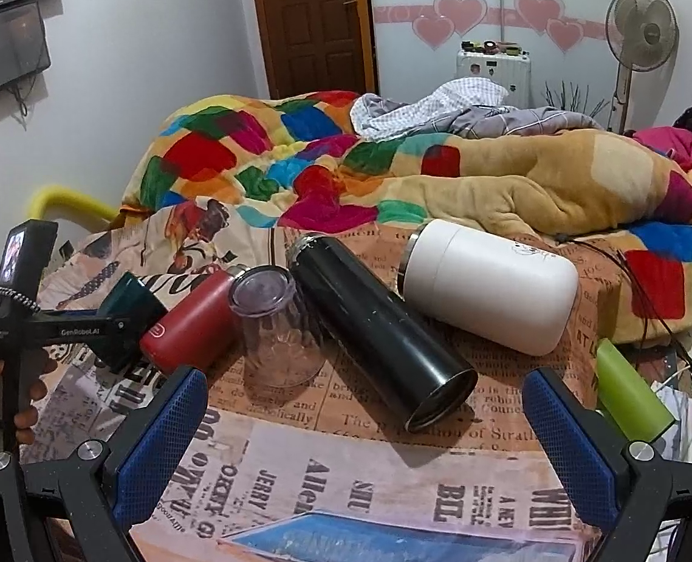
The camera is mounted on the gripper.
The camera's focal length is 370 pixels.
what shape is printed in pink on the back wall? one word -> Hearts
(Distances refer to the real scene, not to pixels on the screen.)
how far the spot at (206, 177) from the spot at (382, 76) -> That's roughly 159.9 centimetres.
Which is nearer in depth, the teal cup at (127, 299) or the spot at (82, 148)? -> The teal cup at (127, 299), by the look of it.
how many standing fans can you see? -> Just one
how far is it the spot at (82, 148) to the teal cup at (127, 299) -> That's roughly 139.2 centimetres.
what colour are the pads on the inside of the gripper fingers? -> Dark blue
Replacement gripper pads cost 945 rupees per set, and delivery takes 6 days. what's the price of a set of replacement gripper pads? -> A set of replacement gripper pads costs 945 rupees.
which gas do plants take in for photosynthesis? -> Carbon dioxide
